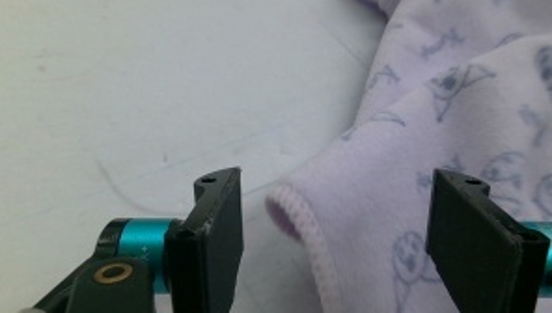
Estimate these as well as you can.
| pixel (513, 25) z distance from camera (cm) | 22.2 |
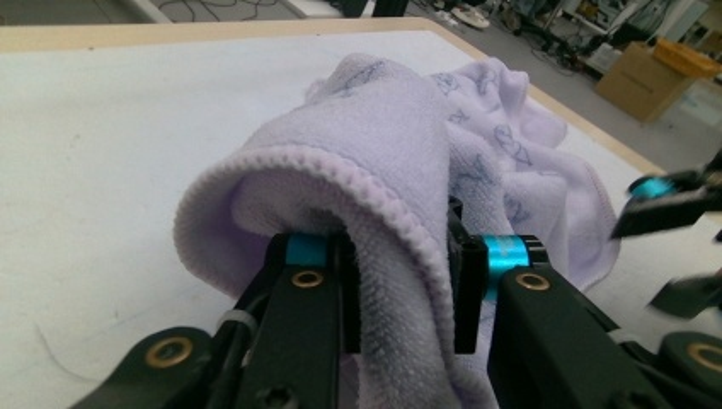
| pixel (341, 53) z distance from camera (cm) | 36.5 |
